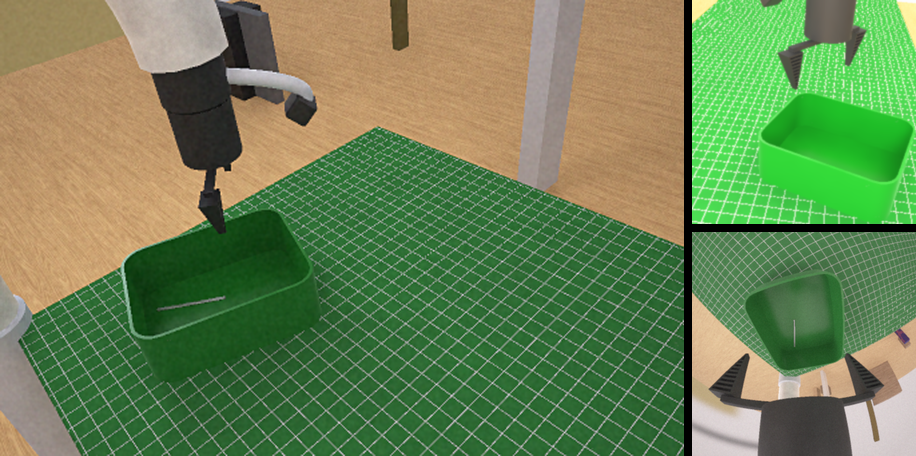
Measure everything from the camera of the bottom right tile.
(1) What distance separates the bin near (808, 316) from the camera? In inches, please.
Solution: 9.3 inches
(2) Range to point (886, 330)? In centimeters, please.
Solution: 27.7 centimeters
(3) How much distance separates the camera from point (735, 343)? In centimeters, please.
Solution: 144.6 centimeters
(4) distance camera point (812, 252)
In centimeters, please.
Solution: 14.9 centimeters
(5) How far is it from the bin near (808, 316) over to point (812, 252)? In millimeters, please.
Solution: 137 millimeters
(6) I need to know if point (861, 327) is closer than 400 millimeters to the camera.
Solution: yes
